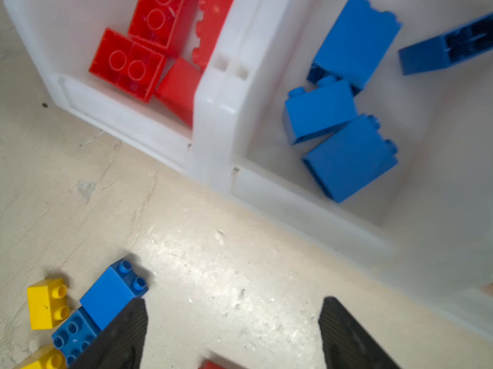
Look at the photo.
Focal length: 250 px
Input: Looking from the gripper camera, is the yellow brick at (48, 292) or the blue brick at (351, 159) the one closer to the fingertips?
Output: blue brick
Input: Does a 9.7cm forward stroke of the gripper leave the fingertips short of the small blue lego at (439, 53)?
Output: No.
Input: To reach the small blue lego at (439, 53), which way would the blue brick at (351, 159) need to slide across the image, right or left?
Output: right
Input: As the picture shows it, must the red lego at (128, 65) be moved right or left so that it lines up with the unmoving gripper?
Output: right
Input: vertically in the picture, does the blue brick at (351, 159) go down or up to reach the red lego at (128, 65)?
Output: up
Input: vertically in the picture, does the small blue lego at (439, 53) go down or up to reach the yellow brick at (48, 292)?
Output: down
